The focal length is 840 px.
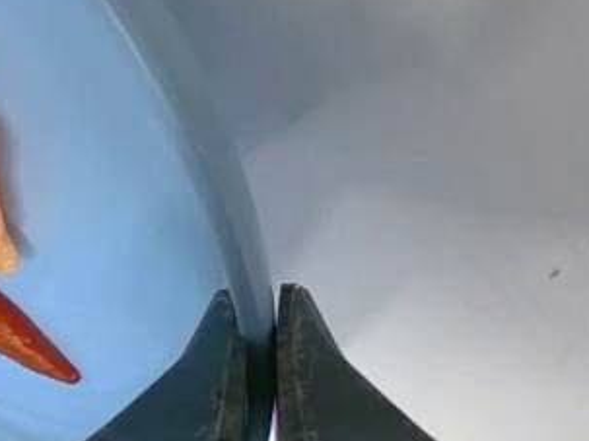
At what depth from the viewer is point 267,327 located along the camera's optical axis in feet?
0.401

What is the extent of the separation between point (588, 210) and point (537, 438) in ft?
0.201

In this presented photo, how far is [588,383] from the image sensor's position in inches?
6.77

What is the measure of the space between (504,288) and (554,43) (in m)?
0.053

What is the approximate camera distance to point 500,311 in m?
0.172

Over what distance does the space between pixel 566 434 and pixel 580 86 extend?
0.266ft

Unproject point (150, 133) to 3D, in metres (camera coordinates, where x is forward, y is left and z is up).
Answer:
(0.143, 0.025, 0.015)

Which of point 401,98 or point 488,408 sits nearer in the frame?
point 401,98

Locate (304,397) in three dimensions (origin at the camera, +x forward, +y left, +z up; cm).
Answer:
(9.3, -0.1, -1.9)

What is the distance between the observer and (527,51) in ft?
0.457

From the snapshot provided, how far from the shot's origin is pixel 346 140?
0.167m

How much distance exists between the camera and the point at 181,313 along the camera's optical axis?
165 millimetres

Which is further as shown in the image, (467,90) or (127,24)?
(467,90)

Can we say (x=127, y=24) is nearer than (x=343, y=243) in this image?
Yes

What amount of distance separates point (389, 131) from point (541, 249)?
36 mm

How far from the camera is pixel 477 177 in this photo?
0.157 metres

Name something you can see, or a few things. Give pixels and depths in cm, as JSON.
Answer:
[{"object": "plate", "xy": [90, 57], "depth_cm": 14.0}]

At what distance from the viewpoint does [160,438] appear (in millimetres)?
80
